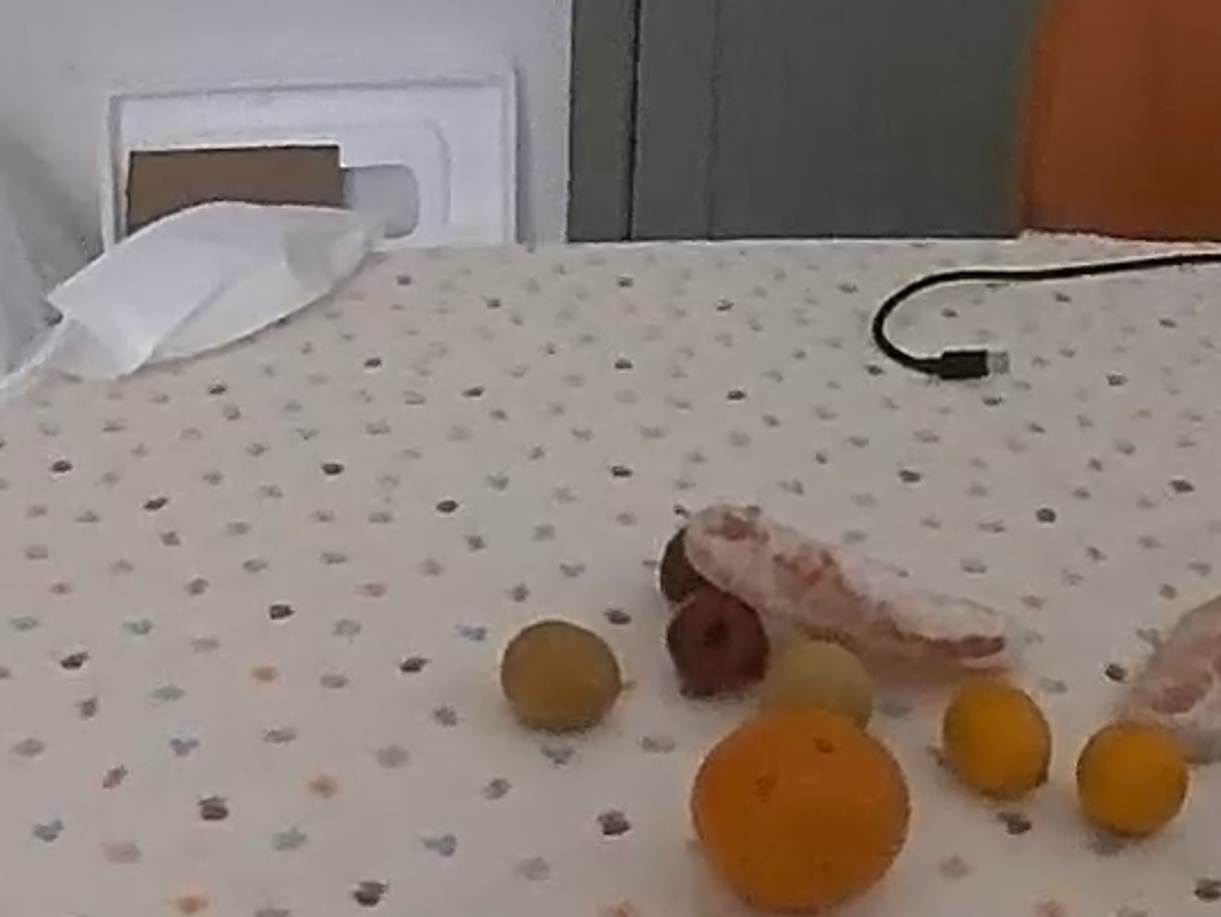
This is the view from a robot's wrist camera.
Input: Keeping the camera still, which direction would the large orange seen at column 799, row 803 have to move to be centred left-to-right in the image? Answer left or right. Format: JSON
Output: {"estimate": "left"}
Input: Is the width of the large orange seen at column 799, row 803 shorter than 0.02 meters? Format: JSON
Output: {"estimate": false}
Input: When the dark brown fruit seen at column 709, row 636 is moved to the large orange seen at column 799, row 803, is the motion up or down in the image? Format: JSON
Output: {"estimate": "down"}
